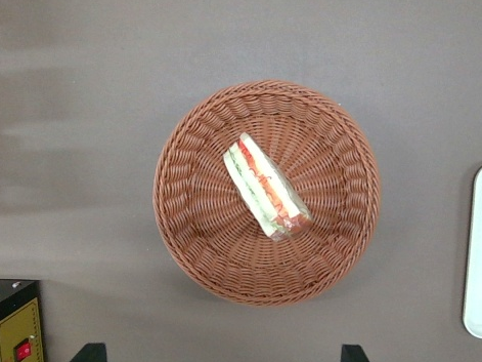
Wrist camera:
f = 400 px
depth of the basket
561 mm.

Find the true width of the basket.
292 mm.

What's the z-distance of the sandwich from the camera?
466 mm.

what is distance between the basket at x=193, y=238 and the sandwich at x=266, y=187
152 mm.

